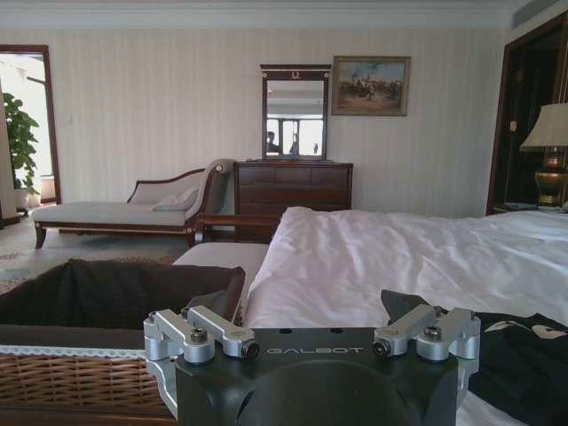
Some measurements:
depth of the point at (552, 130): 2.33m
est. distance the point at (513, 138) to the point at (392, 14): 1.70m
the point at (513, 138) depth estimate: 3.42m
